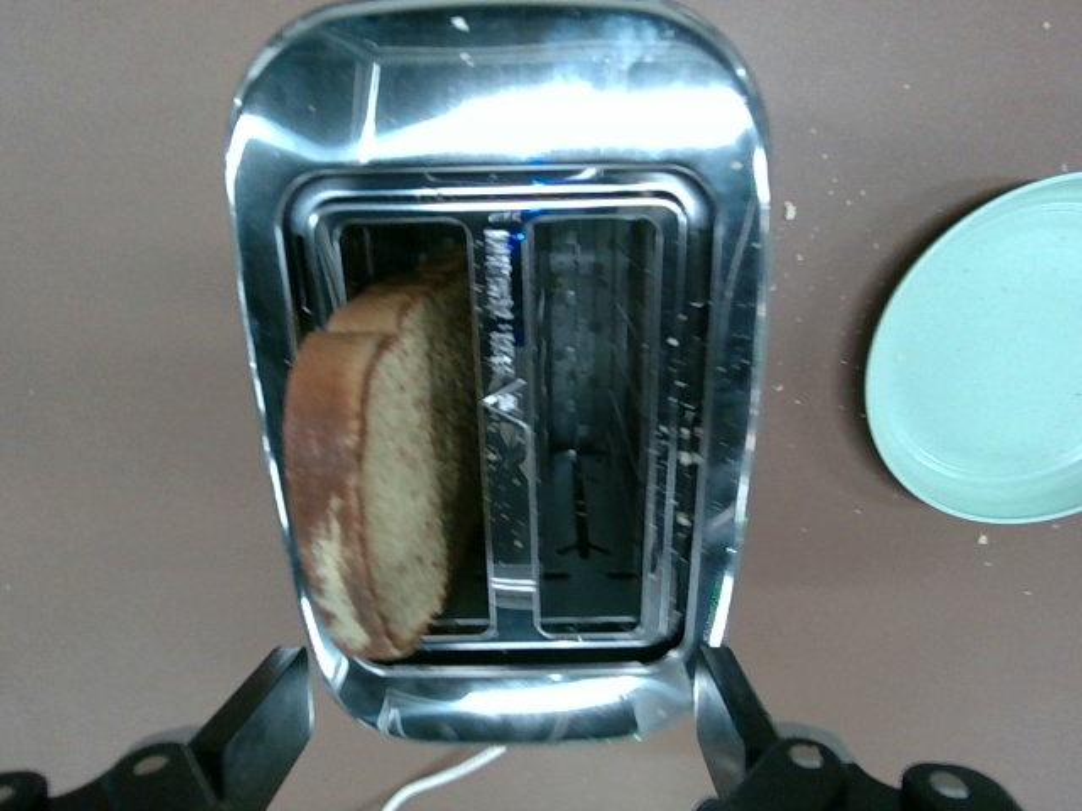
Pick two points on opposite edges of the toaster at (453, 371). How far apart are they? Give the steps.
Actual size ≈ 15.0 cm
Endpoints: (252, 371), (759, 371)
Apparent size = 759 - 252 = 507 px
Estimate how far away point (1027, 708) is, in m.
0.474
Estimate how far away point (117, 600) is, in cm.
44.0
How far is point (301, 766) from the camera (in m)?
0.495
